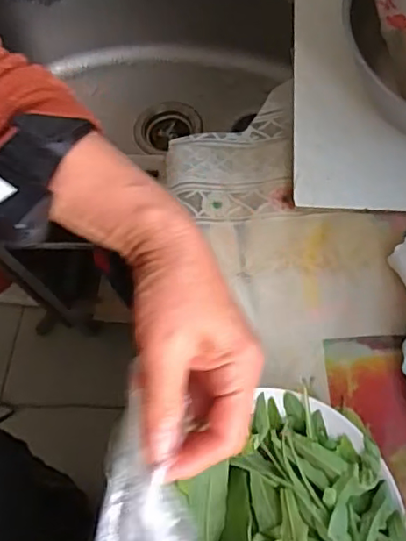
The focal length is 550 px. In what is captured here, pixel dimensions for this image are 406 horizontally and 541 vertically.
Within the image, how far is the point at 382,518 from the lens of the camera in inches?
15.25

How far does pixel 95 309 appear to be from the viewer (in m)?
1.140

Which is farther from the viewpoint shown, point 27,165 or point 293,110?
point 293,110

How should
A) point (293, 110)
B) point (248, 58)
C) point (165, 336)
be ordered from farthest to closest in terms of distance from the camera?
point (248, 58)
point (293, 110)
point (165, 336)

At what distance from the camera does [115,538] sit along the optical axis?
1.090 ft

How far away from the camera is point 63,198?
31.7cm

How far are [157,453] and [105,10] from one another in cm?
79.6

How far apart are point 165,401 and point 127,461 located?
2.37 inches

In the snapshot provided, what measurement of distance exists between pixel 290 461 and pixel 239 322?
0.533 feet

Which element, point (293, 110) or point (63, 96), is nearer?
point (63, 96)

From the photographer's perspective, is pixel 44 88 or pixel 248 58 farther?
pixel 248 58

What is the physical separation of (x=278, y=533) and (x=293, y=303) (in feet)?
0.566

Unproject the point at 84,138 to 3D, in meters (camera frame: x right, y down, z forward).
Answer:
(-0.067, -0.078, 0.315)

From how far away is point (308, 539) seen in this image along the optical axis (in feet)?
1.261

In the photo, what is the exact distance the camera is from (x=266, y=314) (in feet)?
1.585

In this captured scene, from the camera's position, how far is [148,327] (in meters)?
0.290

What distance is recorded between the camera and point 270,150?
1.772 feet

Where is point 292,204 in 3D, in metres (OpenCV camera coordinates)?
(0.086, -0.065, 0.510)

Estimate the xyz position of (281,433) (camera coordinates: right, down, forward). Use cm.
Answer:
(6.0, 11.6, 42.0)

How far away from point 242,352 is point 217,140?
319 mm

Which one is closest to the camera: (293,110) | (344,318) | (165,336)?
(165,336)

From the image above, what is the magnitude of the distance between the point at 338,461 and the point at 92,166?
0.268 m

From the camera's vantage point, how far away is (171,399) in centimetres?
29.1
